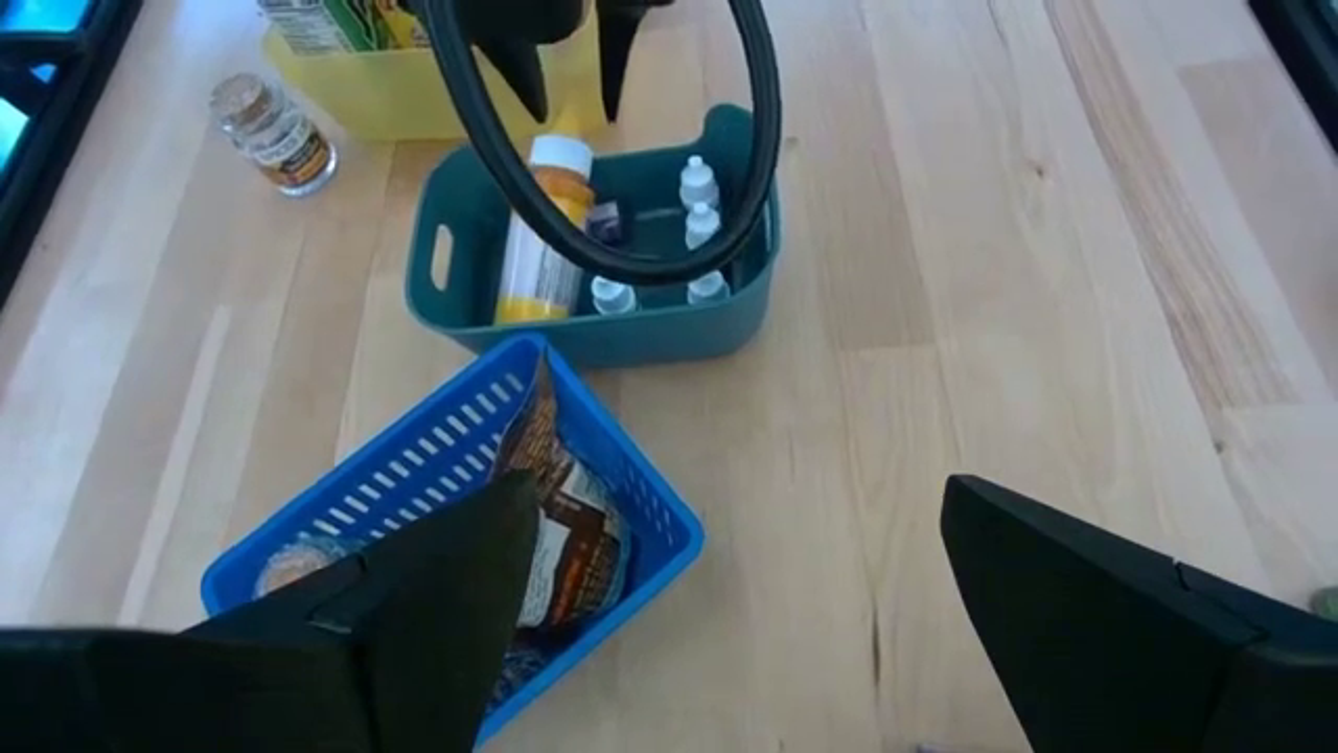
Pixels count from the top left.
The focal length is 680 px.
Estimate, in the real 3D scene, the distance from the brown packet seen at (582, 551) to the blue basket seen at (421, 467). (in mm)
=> Straight line: 81 mm.
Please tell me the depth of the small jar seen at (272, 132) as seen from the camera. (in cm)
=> About 36.7 cm from the camera.
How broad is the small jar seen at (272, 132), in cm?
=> 3.8 cm, roughly.
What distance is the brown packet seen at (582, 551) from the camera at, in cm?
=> Estimated at 24.1 cm.
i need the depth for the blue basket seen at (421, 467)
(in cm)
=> The depth is 27.4 cm.
